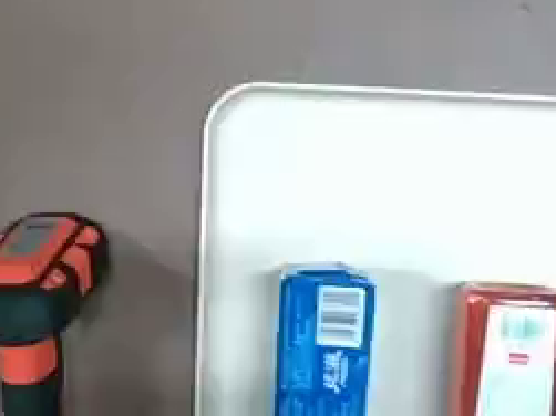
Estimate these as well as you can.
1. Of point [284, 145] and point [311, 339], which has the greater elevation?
point [311, 339]
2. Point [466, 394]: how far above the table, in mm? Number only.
51
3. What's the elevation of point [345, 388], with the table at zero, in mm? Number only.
57
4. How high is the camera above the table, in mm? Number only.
532
